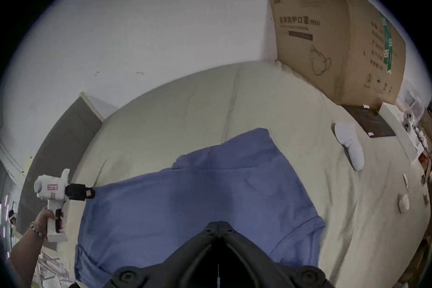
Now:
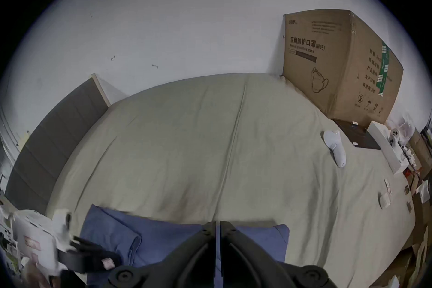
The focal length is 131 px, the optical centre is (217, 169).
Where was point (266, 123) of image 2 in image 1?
[263, 122]
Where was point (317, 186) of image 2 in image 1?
[330, 200]
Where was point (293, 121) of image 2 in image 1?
[296, 114]
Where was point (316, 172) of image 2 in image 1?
[328, 182]
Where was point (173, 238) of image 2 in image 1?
hidden
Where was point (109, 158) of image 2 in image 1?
[103, 182]
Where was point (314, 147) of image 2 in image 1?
[325, 146]
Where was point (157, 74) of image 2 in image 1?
[144, 80]
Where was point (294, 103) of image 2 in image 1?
[295, 90]
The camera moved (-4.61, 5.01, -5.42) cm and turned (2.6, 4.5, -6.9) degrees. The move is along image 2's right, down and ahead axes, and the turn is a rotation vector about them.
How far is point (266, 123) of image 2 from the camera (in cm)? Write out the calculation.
In image 1: (263, 122)
Lens distortion: too large to triangulate
Depth by eye ~ 37.5 cm
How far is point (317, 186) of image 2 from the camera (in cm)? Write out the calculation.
In image 1: (330, 200)
Lens distortion: too large to triangulate
Depth by eye ~ 24.1 cm
